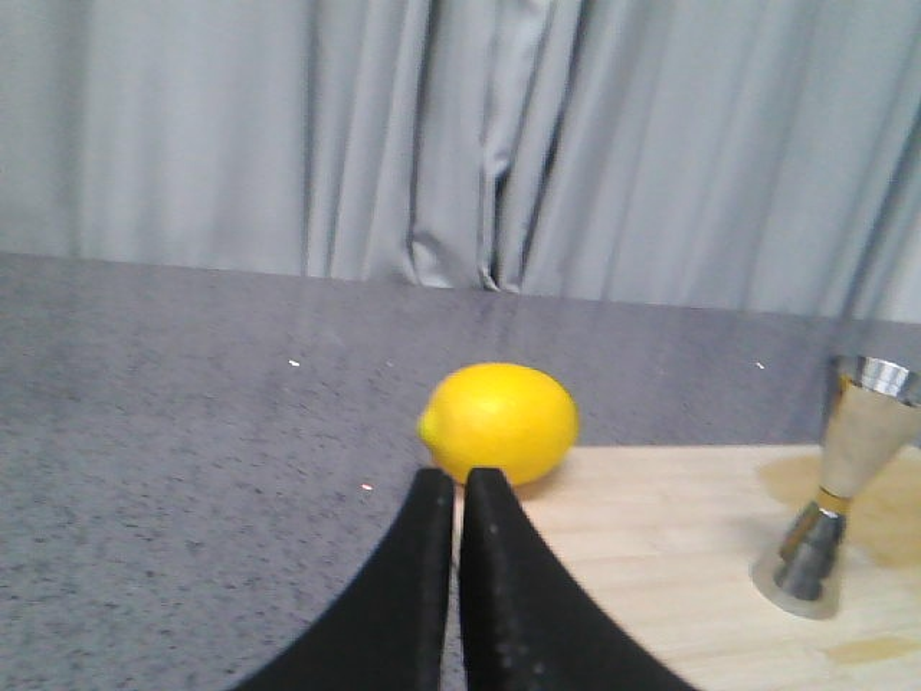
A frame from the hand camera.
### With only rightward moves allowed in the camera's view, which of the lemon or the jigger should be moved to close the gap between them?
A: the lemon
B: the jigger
A

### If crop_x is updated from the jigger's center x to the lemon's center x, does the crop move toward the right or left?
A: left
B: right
A

